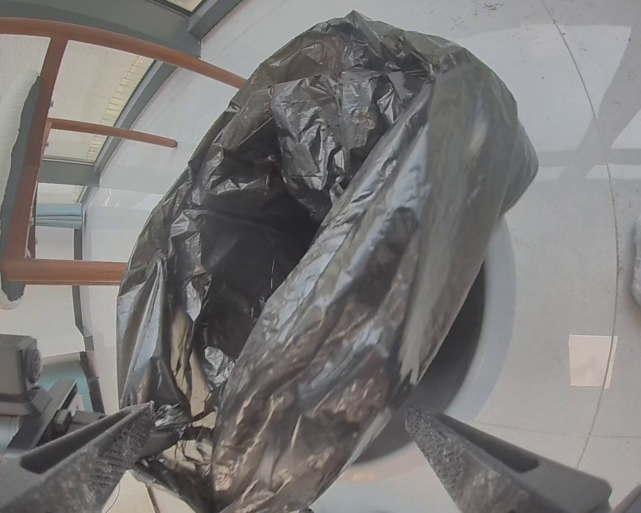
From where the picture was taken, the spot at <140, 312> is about 0.151 m away.
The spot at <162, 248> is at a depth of 0.172 m.
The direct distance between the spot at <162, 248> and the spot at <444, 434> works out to 0.196 m.
